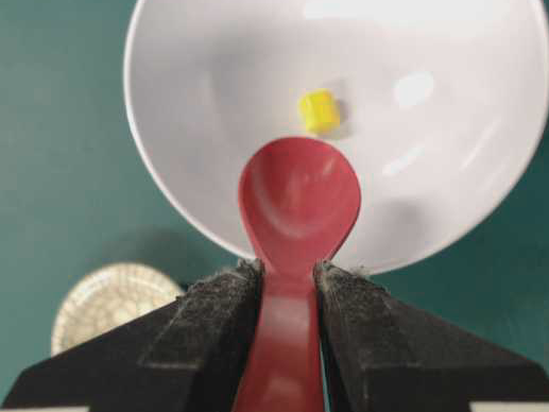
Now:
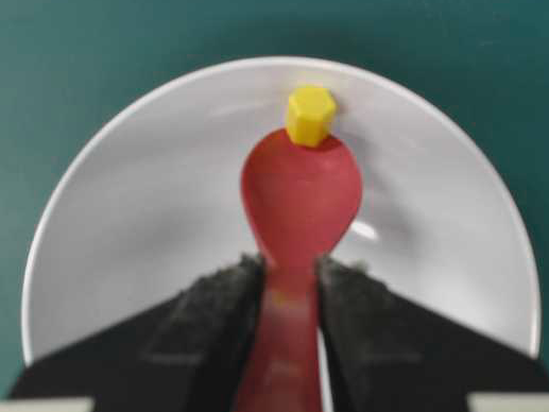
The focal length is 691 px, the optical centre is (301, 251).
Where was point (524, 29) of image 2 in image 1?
out of view
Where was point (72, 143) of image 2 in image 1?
out of view
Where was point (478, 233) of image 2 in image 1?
[499, 1]
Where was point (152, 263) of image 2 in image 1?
[218, 48]
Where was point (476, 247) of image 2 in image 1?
[497, 16]
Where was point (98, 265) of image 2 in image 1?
[175, 41]
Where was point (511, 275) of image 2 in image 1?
[526, 31]
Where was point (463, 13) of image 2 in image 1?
out of view
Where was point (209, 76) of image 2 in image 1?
out of view
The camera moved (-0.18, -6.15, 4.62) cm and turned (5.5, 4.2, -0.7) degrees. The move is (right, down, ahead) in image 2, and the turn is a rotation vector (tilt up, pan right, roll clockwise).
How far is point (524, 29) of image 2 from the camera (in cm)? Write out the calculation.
Match in image 1: out of view, so can't triangulate
Estimated depth ≈ 29.5 cm
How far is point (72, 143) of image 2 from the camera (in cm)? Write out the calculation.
Match in image 1: out of view, so can't triangulate
Estimated depth ≈ 28.5 cm
